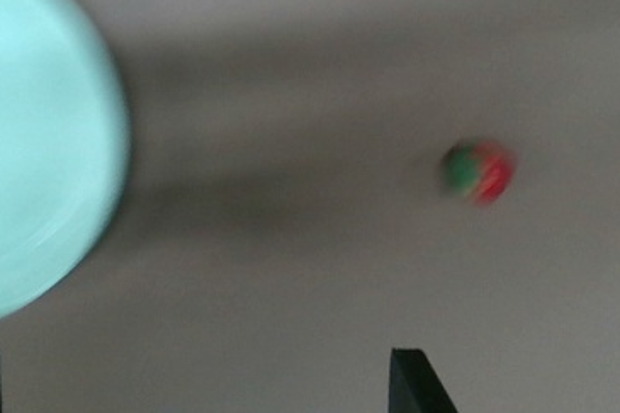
Looking at this shot, are the fingertips on the left side of the lone strawberry at pixel (478, 174)? (Y/N) -> Y
Would a 330 millimeters forward shift leave the gripper's fingertips short of the lone strawberry at pixel (478, 174)? (Y/N) -> N
